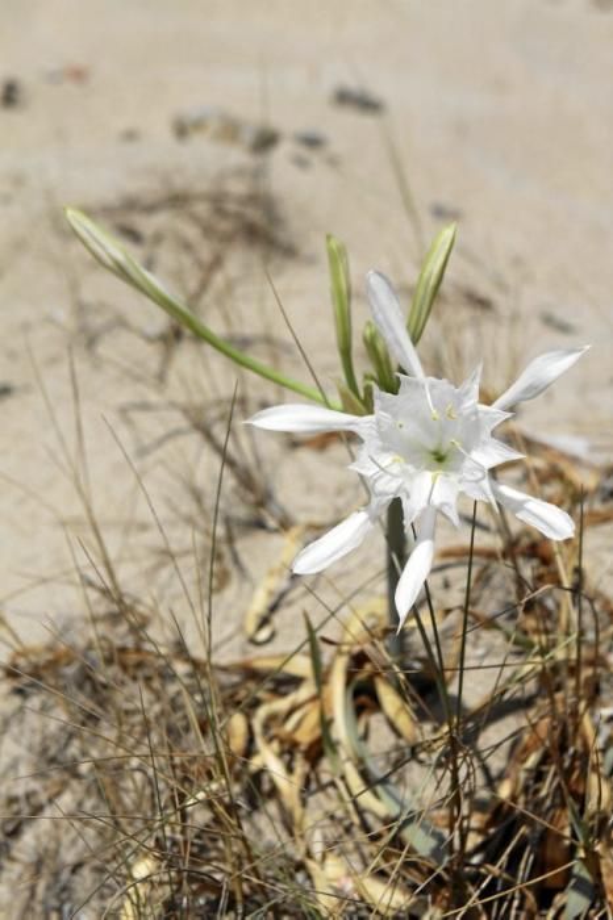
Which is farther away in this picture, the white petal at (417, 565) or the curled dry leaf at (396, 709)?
The curled dry leaf.
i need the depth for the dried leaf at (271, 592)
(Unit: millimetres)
570mm.
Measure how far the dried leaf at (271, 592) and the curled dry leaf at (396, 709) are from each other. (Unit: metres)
0.080m.
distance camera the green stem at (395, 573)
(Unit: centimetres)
48.6cm.
